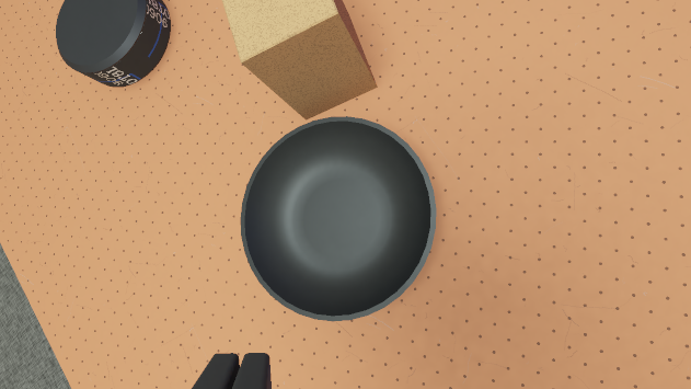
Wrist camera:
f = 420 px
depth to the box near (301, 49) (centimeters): 21.4
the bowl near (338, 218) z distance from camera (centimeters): 26.9
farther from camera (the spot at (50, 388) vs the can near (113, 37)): spot at (50, 388)
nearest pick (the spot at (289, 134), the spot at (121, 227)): spot at (289, 134)
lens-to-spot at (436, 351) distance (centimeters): 24.3
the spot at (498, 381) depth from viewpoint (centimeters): 23.2
